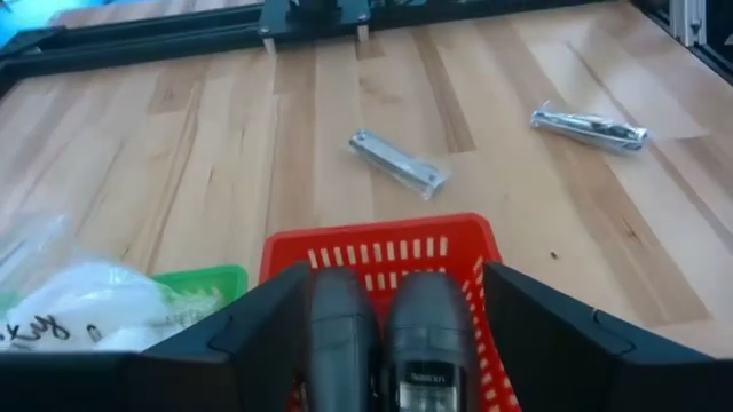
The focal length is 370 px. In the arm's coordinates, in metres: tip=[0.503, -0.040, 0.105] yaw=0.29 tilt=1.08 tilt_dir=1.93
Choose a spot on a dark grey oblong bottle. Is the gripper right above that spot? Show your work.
Dark grey oblong bottle: pixel (431, 358)
Going straight down, the gripper lands at: (413, 358)
Gap right in the image ≈ 0.008 m
Gap up in the image ≈ -0.001 m
Image right, in the arm's axes = (cos(yaw), sin(yaw)) = (cos(0.29), sin(0.29)) = (0.958, 0.286)
Image up, in the arm's axes = (-sin(yaw), cos(yaw)) = (-0.286, 0.958)
Move = gap right * image right + gap up * image up = 0.008 * (0.958, 0.286) + (-0.001) * (-0.286, 0.958) = (0.008, 0.001) m
Target = tip + move = (0.503, -0.040) + (0.008, 0.001) = (0.511, -0.039) m
Distance to move = sqrt(0.008^2 + 0.001^2) = 0.008 m
Lined up (within 0.02 m)? 0.008 < 0.02, so yes
